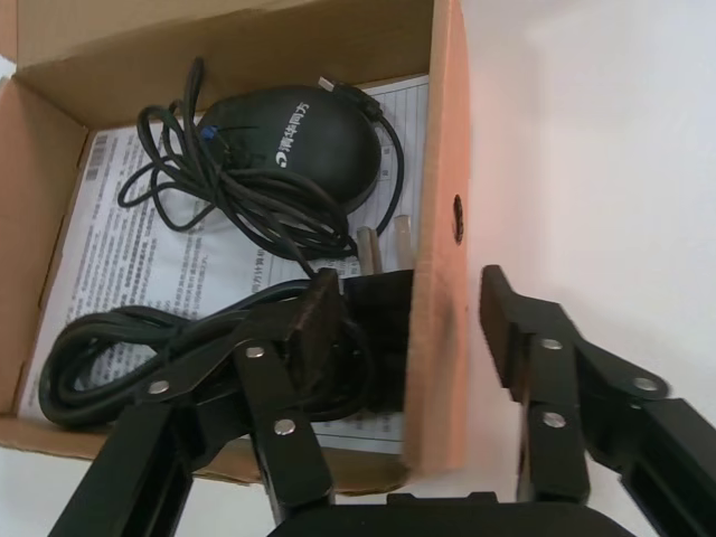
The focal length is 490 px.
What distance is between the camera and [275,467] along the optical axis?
81 millimetres

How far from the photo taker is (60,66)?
251 millimetres

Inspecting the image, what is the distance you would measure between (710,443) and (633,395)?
0.015 m

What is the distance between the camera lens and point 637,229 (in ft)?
0.574

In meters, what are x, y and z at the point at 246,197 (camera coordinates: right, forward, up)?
(-0.045, 0.201, 0.029)

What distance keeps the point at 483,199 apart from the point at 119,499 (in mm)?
164

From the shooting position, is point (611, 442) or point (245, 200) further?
point (245, 200)

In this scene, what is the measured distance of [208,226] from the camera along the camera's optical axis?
0.248 m

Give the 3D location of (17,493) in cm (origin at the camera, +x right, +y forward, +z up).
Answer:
(-16.9, 25.0, -11.2)

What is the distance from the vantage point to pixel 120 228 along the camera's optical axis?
0.272 m

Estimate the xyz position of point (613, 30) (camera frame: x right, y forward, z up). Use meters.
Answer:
(0.104, 0.193, 0.097)

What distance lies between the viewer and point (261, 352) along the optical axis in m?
0.113

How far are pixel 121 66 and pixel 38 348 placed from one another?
15.6 centimetres

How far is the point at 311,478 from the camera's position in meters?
0.078

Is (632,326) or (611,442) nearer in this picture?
(611,442)

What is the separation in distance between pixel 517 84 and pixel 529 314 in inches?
4.85

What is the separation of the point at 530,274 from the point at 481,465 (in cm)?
7.4

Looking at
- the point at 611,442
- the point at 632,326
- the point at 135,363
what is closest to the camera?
the point at 611,442

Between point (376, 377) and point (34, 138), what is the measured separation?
9.17 inches

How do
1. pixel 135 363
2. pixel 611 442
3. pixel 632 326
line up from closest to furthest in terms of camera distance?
pixel 611 442
pixel 632 326
pixel 135 363

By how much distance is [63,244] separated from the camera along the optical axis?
28.6cm

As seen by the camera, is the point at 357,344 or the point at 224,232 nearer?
the point at 357,344

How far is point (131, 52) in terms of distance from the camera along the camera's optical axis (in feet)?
0.770
